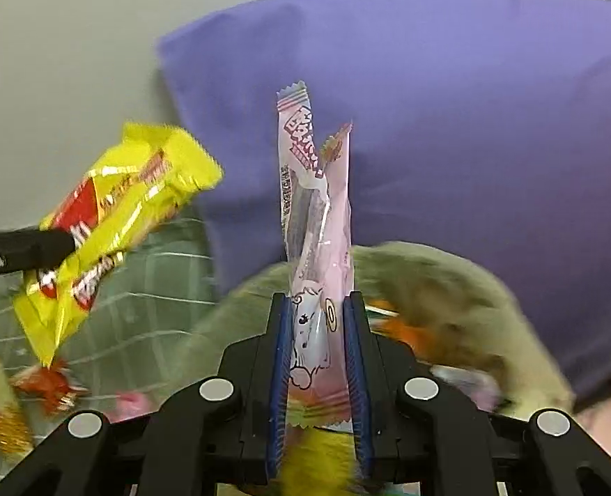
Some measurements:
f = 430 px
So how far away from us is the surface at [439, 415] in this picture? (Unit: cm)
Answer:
around 7.0 cm
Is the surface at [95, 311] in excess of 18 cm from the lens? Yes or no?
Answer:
yes
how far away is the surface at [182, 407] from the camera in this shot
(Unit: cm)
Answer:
around 7.4 cm
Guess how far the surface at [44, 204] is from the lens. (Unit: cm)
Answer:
around 45.9 cm
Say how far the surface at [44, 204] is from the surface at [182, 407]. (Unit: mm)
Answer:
around 492 mm
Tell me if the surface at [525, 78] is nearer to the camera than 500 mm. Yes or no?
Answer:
yes
